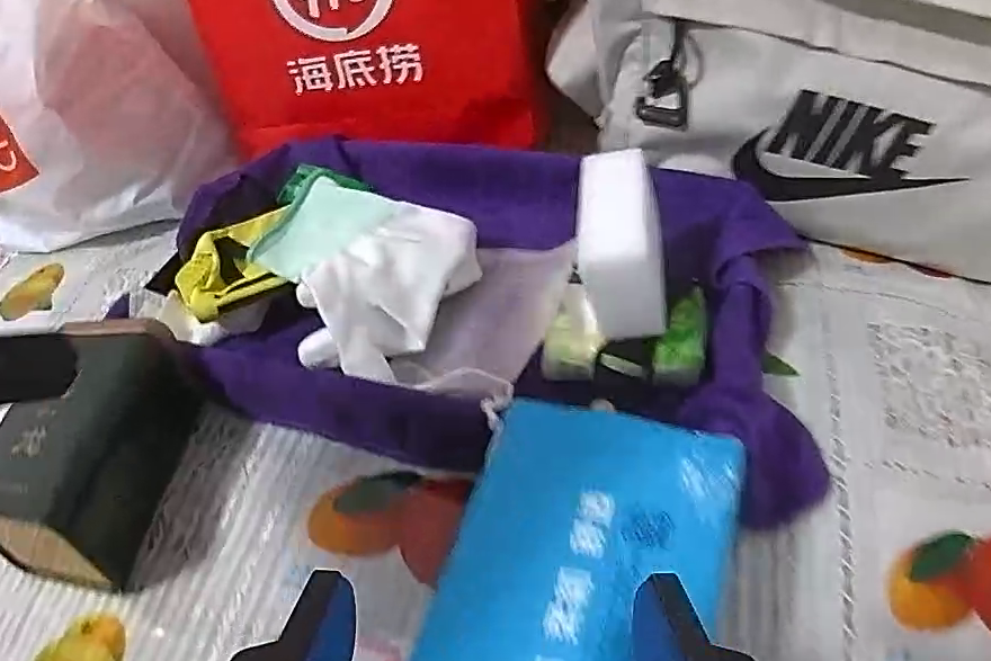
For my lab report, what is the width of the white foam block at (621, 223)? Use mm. I'd estimate 35 mm.
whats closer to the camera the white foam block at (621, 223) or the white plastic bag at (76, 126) Looks like the white foam block.
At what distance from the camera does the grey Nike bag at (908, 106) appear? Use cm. Approximately 30 cm.
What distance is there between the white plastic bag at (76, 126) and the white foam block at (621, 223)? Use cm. approx 37 cm
